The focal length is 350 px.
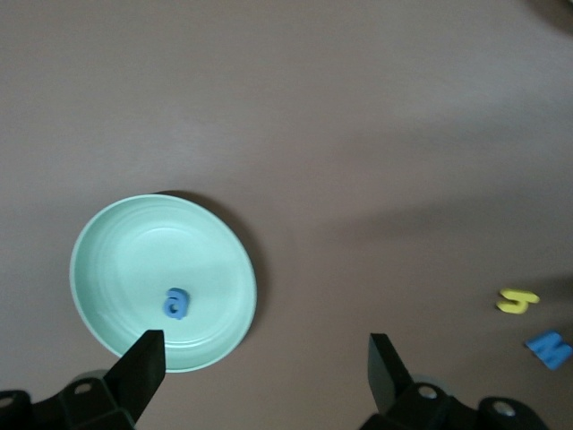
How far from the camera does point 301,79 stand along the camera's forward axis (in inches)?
13.17

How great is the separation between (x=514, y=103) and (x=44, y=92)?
1.533 feet

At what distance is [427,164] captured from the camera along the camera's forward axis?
1.123ft

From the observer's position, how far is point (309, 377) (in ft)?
1.316

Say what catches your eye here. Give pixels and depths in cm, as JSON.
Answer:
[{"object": "green plate", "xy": [107, 260], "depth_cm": 38.2}]

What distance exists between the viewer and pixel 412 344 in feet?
1.258

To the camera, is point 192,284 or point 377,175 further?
point 192,284

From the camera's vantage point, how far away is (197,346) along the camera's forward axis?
15.37 inches

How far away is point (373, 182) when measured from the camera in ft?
1.148

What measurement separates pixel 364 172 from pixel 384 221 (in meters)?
0.055

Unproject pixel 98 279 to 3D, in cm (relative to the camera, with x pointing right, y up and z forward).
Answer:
(-21.2, -6.7, 38.3)

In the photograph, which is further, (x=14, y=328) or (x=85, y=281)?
(x=14, y=328)

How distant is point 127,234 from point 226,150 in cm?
14.3

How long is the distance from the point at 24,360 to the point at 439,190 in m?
0.524

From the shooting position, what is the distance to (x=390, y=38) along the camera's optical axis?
0.322 meters

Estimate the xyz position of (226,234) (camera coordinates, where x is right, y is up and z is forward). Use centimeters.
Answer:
(-6.3, -1.6, 35.0)

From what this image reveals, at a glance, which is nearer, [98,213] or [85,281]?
[98,213]

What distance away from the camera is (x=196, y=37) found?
13.13 inches
